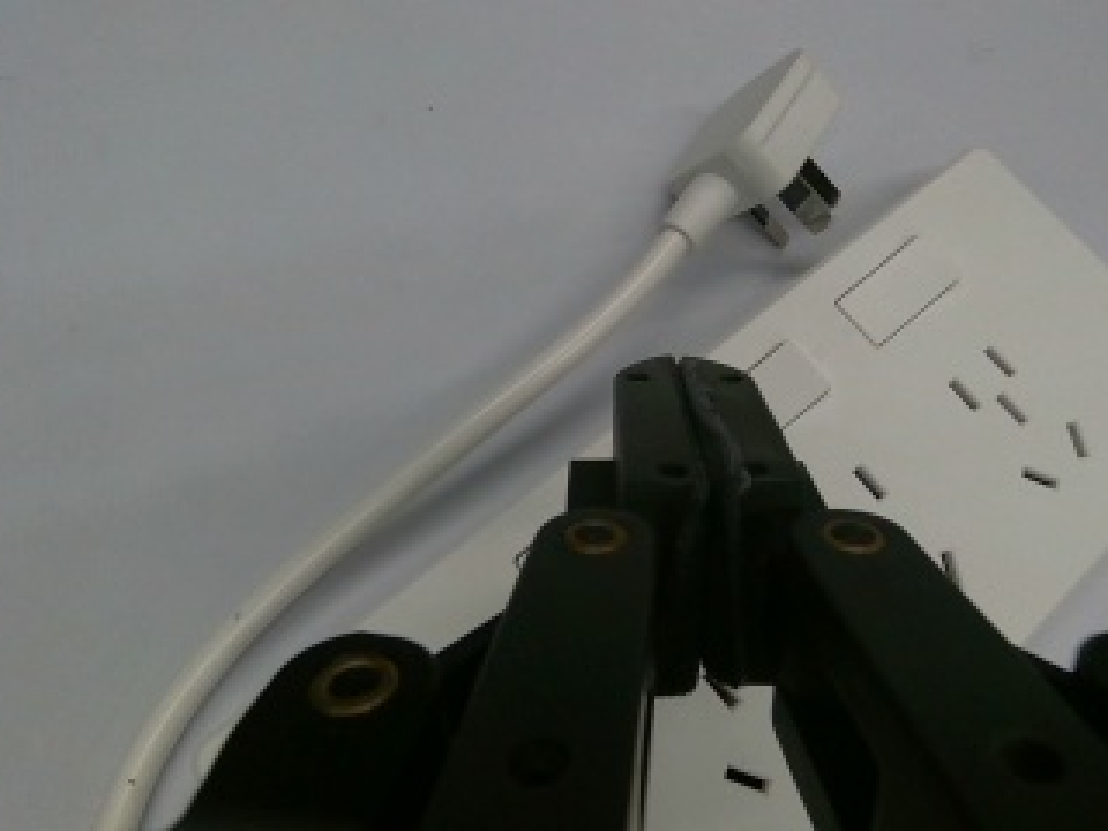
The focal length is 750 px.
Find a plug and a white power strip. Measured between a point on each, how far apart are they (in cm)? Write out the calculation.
Plug: pixel (756, 140), depth ≈ 16.6 cm
White power strip: pixel (995, 406), depth ≈ 16.3 cm
Offset in the image plane ≈ 7.8 cm
Depth offset = 16.6 − 16.3 = 0.3 cm
Total distance = √(offset in the image plane² + depth offset²) = √(7.8² + 0.3²) = 7.8 cm
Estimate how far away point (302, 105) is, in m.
0.193
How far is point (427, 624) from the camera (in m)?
0.135
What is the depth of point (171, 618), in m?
0.153
